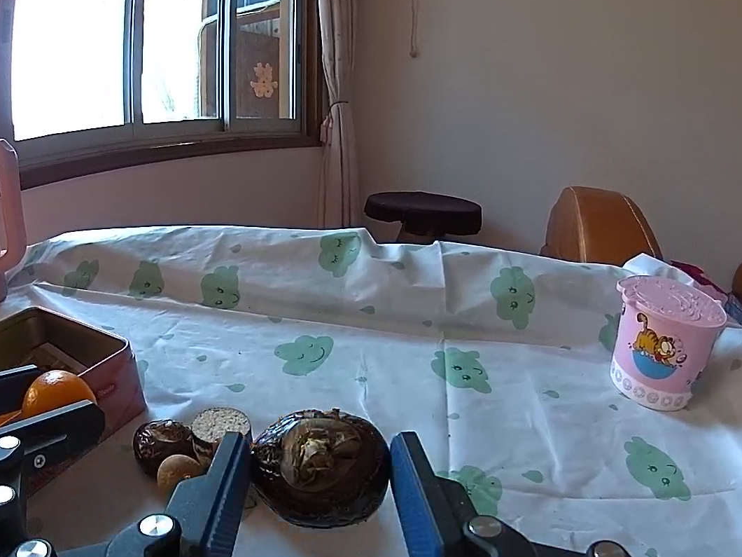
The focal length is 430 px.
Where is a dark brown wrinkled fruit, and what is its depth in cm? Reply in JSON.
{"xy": [320, 467], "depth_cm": 10.9}
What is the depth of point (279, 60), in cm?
201.4
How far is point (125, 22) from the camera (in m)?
1.164
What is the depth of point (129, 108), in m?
1.308
